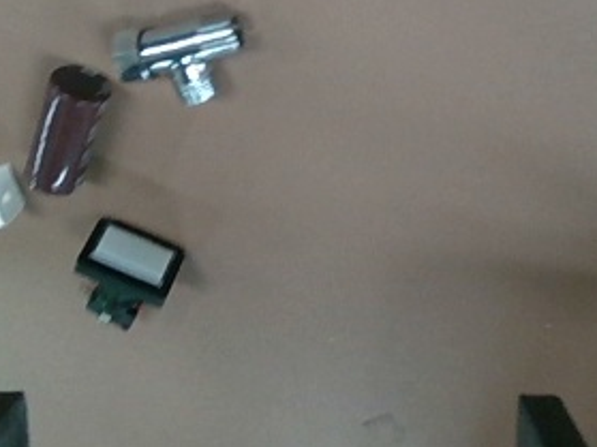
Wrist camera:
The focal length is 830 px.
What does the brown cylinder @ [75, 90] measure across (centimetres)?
Roughly 2.6 centimetres
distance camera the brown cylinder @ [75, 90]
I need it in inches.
Roughly 15.3 inches
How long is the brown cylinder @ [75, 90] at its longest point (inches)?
Roughly 2.6 inches
